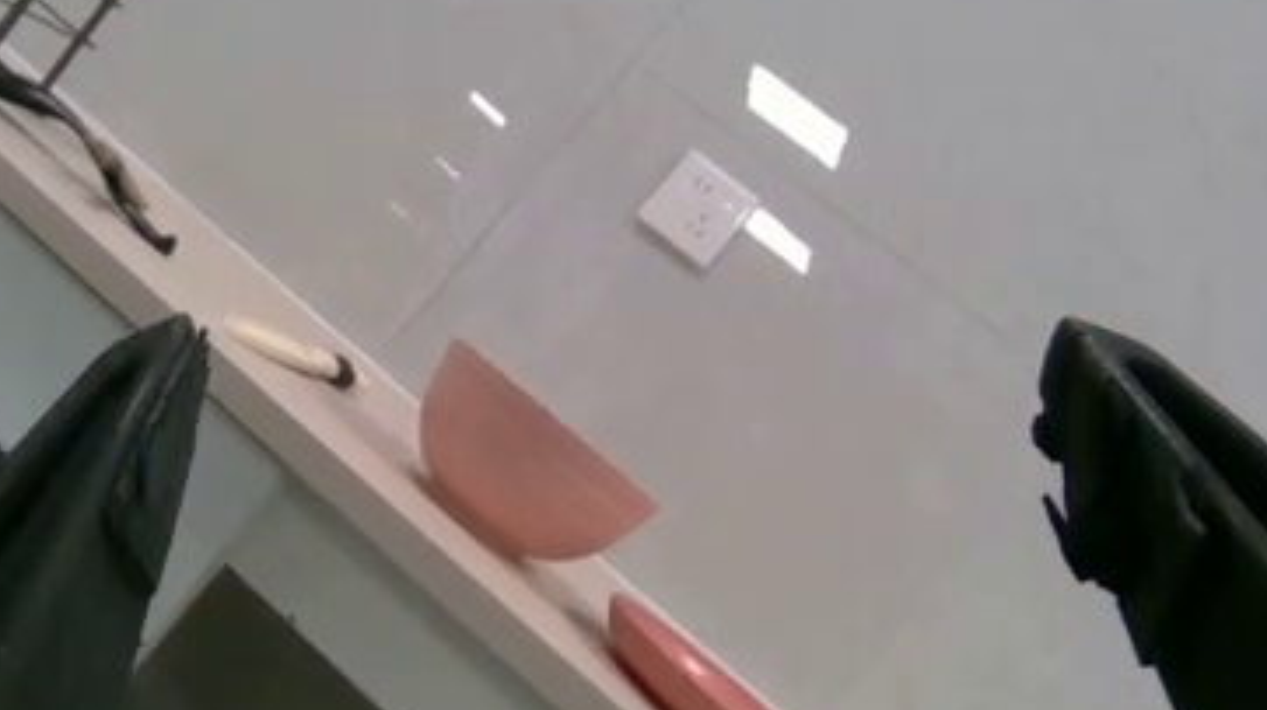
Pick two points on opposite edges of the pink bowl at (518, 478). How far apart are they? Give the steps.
Physical size ≈ 12.2 cm
Endpoints: (425, 400), (602, 548)
Size in the image = √((602 − 425)² + (548 − 400)²) = 231 px
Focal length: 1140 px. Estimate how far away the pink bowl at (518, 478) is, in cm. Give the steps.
Distance = focal length × physical size ÷ size in the image = 1140 × 12.2 ÷ 231 = 60.2 cm
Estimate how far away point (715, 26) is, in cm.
106.6
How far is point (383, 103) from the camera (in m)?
1.129
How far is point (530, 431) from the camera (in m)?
0.548
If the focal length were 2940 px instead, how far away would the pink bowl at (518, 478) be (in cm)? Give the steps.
Distance = focal length × physical size ÷ size in the image = 2940 × 12.2 ÷ 231 = 155.3 cm
